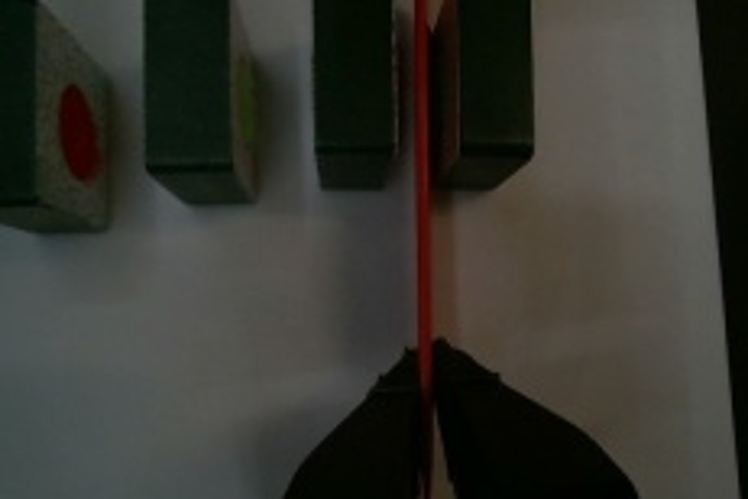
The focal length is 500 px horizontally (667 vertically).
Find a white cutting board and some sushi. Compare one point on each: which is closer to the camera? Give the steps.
White cutting board: pixel (195, 400), depth ≈ 14.5 cm
Sushi: pixel (351, 76), depth ≈ 11.3 cm
Comparison: 11.3 < 14.5
Answer: sushi
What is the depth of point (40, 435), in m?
0.14
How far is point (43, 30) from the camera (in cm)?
11.6
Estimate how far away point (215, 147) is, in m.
0.11
